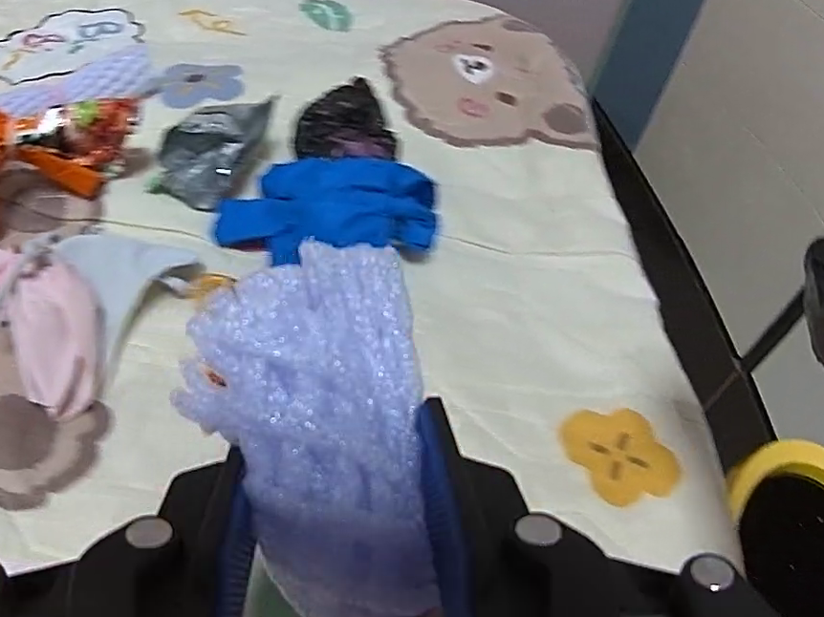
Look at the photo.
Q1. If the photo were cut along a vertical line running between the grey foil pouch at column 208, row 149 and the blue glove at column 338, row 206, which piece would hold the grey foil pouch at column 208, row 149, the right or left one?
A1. left

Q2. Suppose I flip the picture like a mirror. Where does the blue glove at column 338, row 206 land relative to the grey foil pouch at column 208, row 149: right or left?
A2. left

